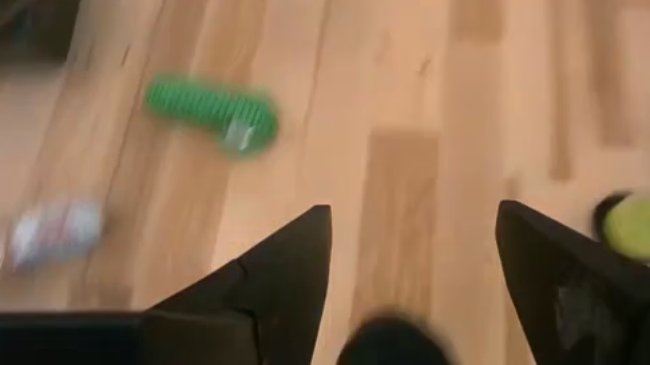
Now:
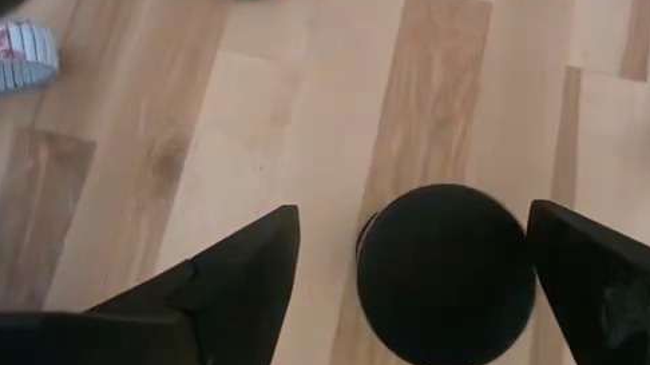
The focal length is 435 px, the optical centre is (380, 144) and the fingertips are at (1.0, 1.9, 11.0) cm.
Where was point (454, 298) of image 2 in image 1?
out of view
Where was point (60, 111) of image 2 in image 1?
[104, 266]
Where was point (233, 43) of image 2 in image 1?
[237, 192]
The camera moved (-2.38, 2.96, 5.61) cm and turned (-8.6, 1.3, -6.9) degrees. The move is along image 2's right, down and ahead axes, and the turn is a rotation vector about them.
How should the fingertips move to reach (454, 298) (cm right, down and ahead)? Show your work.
In image 1: out of view, so can't triangulate
Depth by eye ≈ 10.6 cm
Right of the camera = (x - centre x) × depth / focal length = (454 - 380) × 10.6 / 435 = 1.8 cm
Down from the camera = (y - centre y) × depth / focal length = (298 - 144) × 10.6 / 435 = 3.8 cm
From the fingertips = (right, down, depth) - fingertips = (1.8, 3.8, 10.6) - (1.0, 1.9, 11.0) = (0.8, 1.9, -0.4) cm
If I closed now, would that point be between the fingertips? maybe
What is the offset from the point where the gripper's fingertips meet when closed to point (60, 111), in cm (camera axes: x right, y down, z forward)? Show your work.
In image 1: (104, 266)
Lens distortion: small
With the camera's turn undone = (104, 266) rotated by (8.6, -1.3, 6.9) degrees = (88, 165)
Shift in y = 165 - 111 = 54 px
Pixels from centre = 165 - 144 = 21 px
Depth = (focal length × move down - pixels from centre × move ahead) / shift = (435 × 2.96 - 21 × 5.61) / 54 = (1287.6 - 117.81) / 54 = 1169.79 / 54 = 21.7 cm
Right of the camera ≈ -16.2 cm
Down from the camera ≈ -1.7 cm
From the fingertips = (right, down, depth) - fingertips = (-16.2, -1.7, 21.7) - (1.0, 1.9, 11.0) = (-17.2, -3.6, 10.7) cm
If I closed now, would that point be between the fingertips? no
